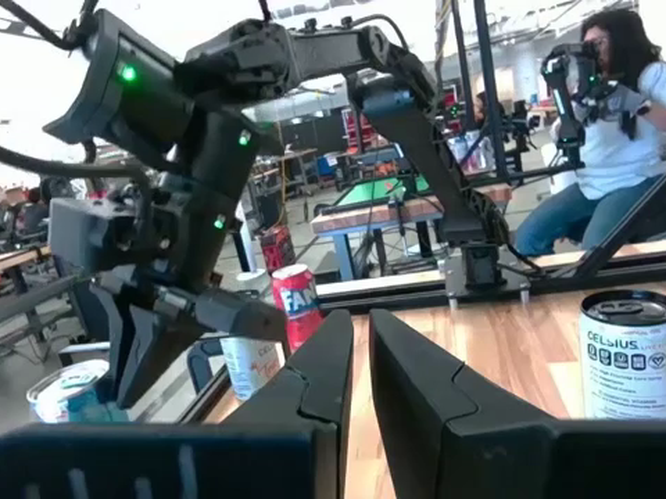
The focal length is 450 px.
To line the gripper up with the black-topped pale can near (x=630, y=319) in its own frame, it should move 7.1 inches to the right and 3.0 inches down.
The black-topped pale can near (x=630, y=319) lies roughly 9.6 inches from the fingertips.
